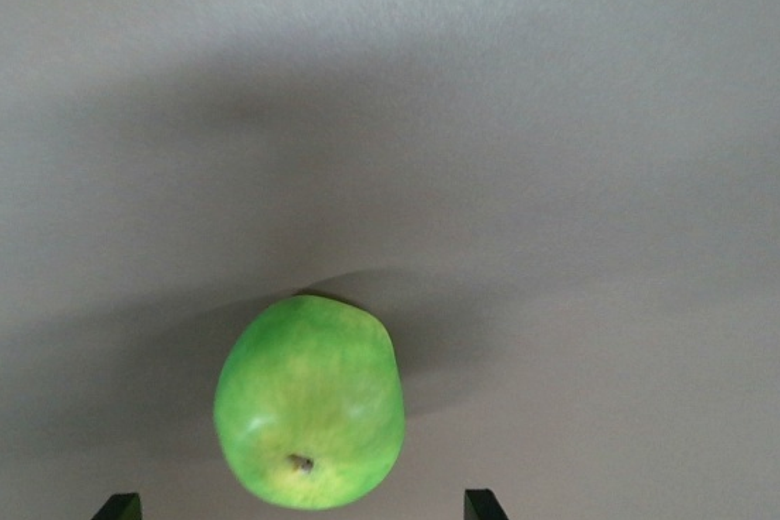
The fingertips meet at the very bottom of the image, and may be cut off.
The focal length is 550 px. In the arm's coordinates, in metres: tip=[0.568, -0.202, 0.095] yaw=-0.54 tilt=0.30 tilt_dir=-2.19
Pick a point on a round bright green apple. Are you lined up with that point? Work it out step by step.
Round bright green apple: pixel (310, 418)
Spot straight below the gripper: (311, 424)
Gap right in the picture ≈ 0.000 m
Gap up in the picture ≈ 0.002 m
Picture right, in the arm's axes = (cos(yaw), sin(yaw)) = (cos(-0.54), sin(-0.54)) = (0.858, -0.514)
Picture up, in the arm's axes = (-sin(yaw), cos(yaw)) = (0.514, 0.858)
Move = gap right * picture right + gap up * picture up = 0.000 * (0.858, -0.514) + 0.002 * (0.514, 0.858) = (0.001, 0.002) m
Goal = tip + move = (0.568, -0.202) + (0.001, 0.002) = (0.569, -0.200) m
Distance to move = sqrt(0.001^2 + 0.002^2) = 0.002 m
Lined up (within 0.02 m)? 0.002 < 0.02, so yes
